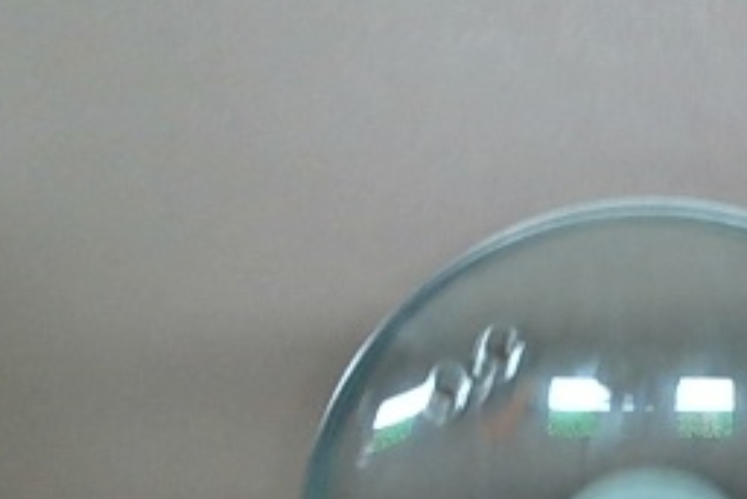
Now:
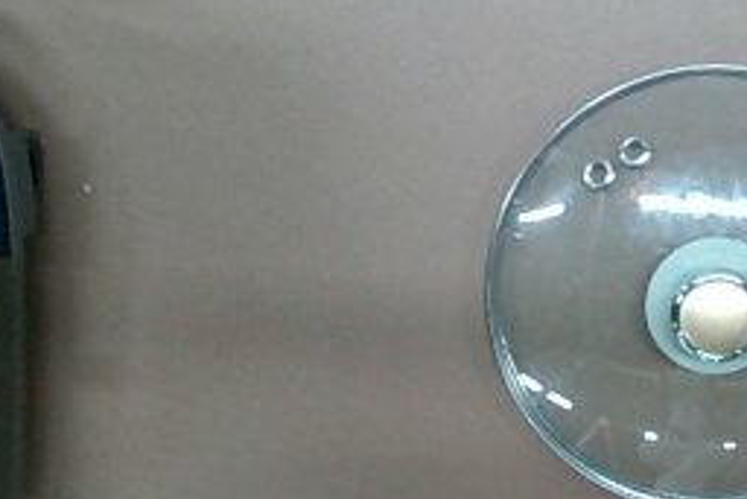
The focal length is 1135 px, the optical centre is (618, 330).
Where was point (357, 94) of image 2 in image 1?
[76, 299]
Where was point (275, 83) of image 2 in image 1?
out of view
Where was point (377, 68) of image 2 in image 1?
[102, 257]
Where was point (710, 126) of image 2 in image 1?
[616, 295]
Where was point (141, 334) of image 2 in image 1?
out of view
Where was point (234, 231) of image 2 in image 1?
out of view
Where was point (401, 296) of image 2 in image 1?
out of view
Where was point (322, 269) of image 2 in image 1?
out of view
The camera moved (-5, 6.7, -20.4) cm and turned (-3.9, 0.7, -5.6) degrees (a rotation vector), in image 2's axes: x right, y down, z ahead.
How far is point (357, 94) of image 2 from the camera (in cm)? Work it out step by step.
Match in image 1: (76, 299)
Lens distortion: small
With the camera's turn undone = (76, 299) rotated by (3.9, -0.7, 5.6) degrees = (65, 167)
Shift in x = 65 − 357 = -292 px
Pixels from centre = 65 − 618 = -553 px
Depth = (focal length × move right − pixels from centre × move ahead) ÷ shift = (1135 × (-5) − (-553) × (-20.4)) ÷ (-292) = (-5675 − 11281.2) ÷ (-292) = -16956.2 ÷ (-292) = 58.1 cm
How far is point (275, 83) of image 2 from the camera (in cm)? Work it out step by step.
Match in image 1: out of view, so can't triangulate
Depth by eye ≈ 57.6 cm
